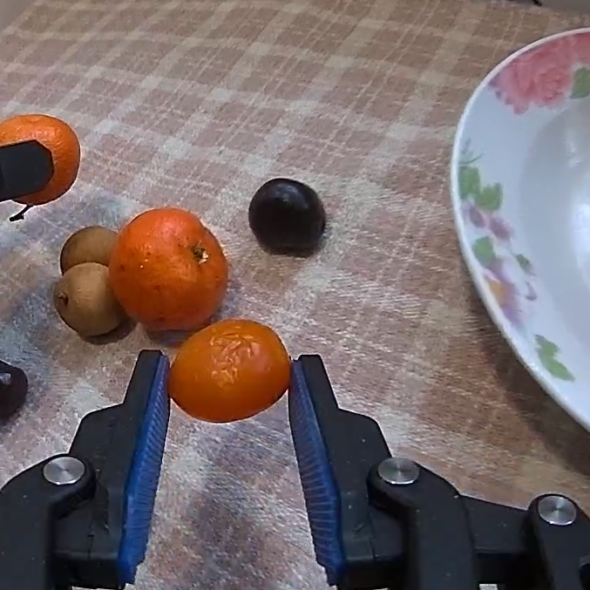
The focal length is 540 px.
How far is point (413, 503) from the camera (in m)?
0.067
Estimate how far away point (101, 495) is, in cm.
7.3
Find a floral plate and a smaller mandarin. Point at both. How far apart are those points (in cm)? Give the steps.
Floral plate: pixel (552, 172), depth ≈ 16.3 cm
Smaller mandarin: pixel (231, 369), depth ≈ 11.2 cm
Difference across the image ≈ 12.5 cm
Depth difference = 16.3 - 11.2 = 5.1 cm
Straight-line distance = √(difference across the image² + depth difference²) = √(12.5² + 5.1²) = 13.5 cm
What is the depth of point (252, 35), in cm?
28.8
